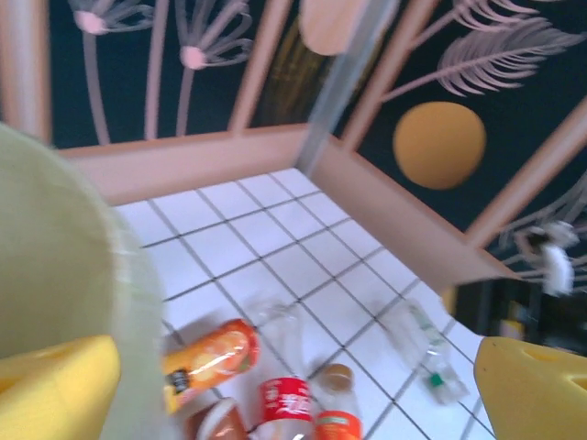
1. Using the camera's axis convention (x forward, y right, z up), give the vector in centimeters that goes from the gripper's fingertips to the orange label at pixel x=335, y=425.
(30.4, 4.7, -19.1)
